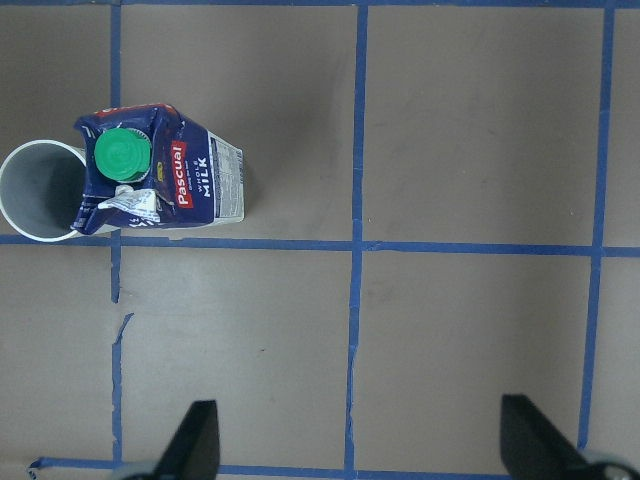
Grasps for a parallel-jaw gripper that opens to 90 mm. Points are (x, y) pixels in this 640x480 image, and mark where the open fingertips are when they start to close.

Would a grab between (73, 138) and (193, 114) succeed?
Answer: Yes

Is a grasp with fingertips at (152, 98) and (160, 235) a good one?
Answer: Yes

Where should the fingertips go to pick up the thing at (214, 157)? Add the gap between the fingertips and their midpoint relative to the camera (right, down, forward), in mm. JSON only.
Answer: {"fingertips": [[121, 101], [131, 239]], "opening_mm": 88, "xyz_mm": [-125, -44, 297]}

